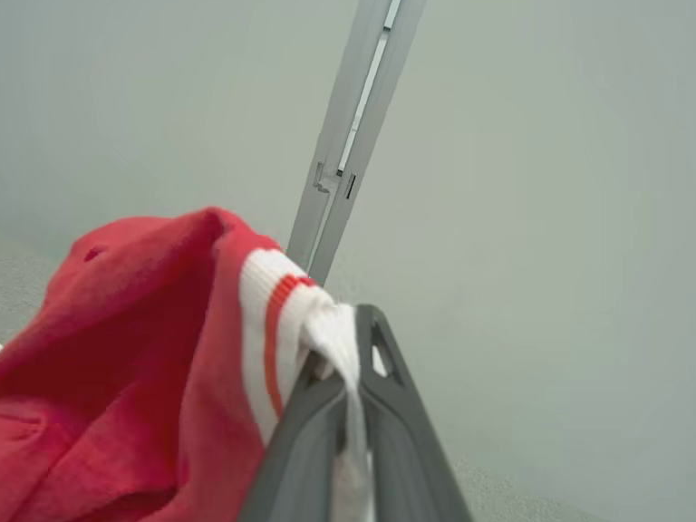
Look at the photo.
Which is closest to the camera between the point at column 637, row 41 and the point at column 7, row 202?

the point at column 637, row 41

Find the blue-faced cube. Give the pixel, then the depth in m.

blue-faced cube not visible

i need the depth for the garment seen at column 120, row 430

~0.144 metres

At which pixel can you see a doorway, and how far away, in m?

doorway not found

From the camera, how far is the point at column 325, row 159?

~0.634 metres

